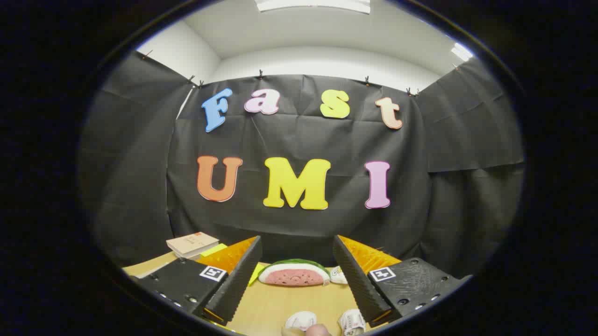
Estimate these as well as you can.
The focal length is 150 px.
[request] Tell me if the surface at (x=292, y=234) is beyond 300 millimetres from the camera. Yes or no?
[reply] yes
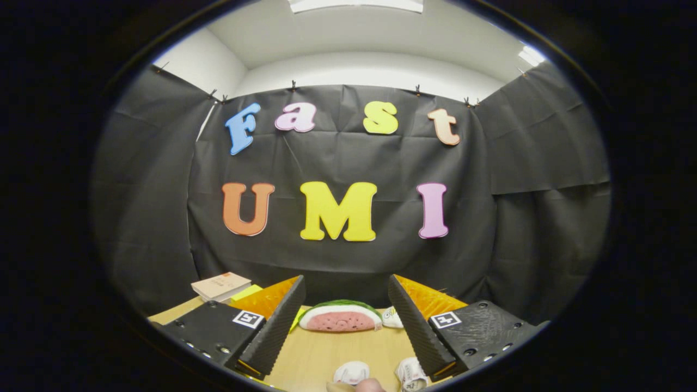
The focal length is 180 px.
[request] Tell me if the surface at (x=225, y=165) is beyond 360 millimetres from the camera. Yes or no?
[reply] yes
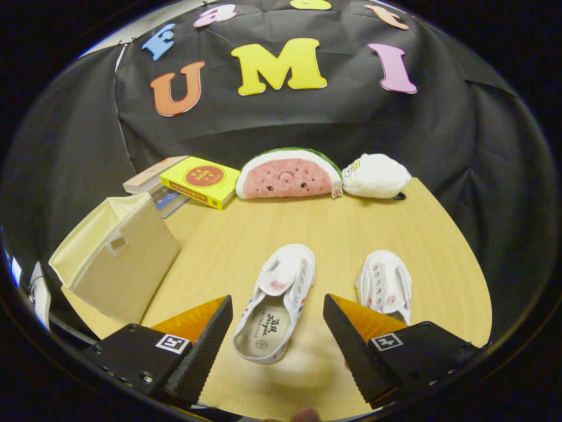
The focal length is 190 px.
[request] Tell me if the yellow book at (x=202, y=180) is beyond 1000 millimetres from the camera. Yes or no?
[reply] no
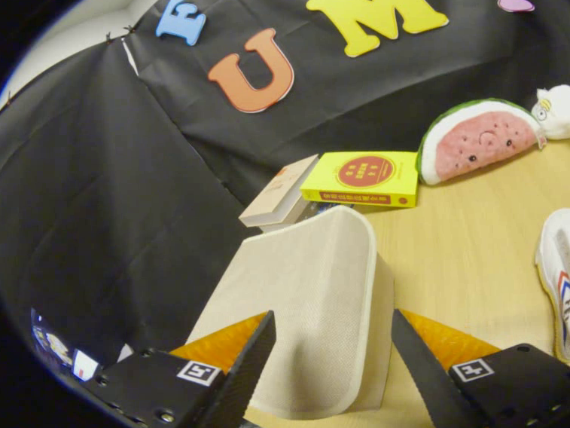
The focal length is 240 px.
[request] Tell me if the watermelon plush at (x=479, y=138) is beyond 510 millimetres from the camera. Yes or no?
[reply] no
